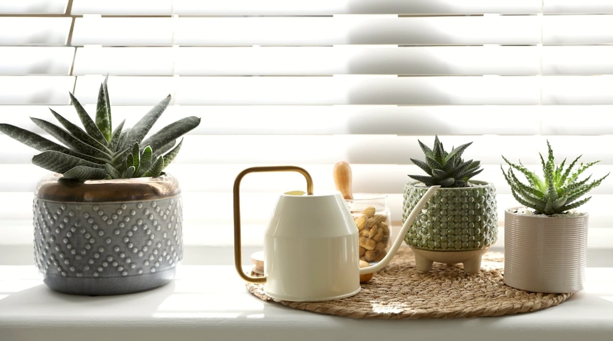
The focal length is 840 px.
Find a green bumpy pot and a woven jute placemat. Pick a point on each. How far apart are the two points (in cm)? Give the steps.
Green bumpy pot: pixel (452, 218), depth ≈ 110.2 cm
Woven jute placemat: pixel (431, 294), depth ≈ 105.6 cm
Difference across the image ≈ 9.9 cm
Depth difference = 110.2 - 105.6 = 4.6 cm
Total distance = √(difference across the image² + depth difference²) = √(9.9² + 4.6²) = 10.9 cm
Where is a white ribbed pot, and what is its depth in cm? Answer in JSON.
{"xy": [545, 252], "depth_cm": 103.6}
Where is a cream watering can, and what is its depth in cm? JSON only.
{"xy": [310, 243], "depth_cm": 100.4}
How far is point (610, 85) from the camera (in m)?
1.25
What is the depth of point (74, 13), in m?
1.25
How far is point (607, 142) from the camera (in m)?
1.26
